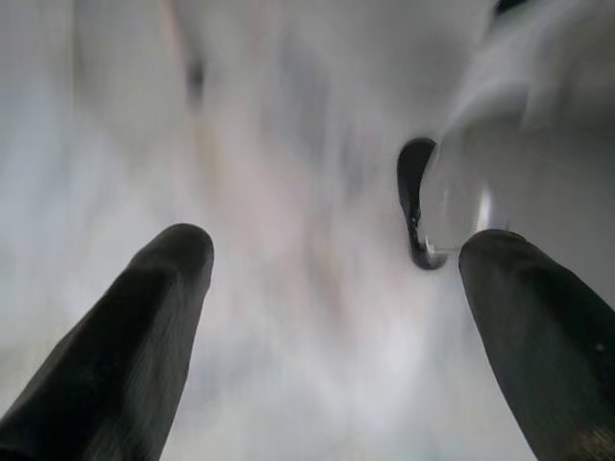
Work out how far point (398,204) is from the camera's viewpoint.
The depth is 21.7 inches.

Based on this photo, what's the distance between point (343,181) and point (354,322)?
That's roughly 8.3 inches.

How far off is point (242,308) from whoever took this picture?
Depth: 23.8 inches.

